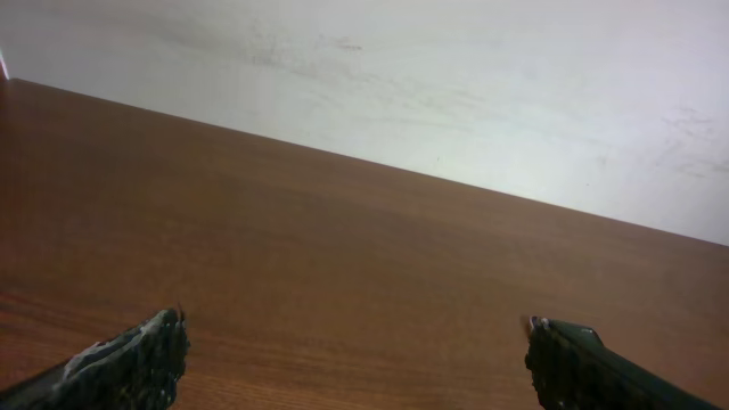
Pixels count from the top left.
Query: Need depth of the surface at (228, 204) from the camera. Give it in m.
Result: approximately 0.429 m
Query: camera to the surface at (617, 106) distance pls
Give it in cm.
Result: approximately 56.3 cm
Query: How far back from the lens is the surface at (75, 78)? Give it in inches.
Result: approximately 22.5 in
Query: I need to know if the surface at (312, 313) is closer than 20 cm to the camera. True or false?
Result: false
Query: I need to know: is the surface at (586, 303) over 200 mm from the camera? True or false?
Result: true
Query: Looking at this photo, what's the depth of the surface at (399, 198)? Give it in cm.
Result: approximately 53.8 cm
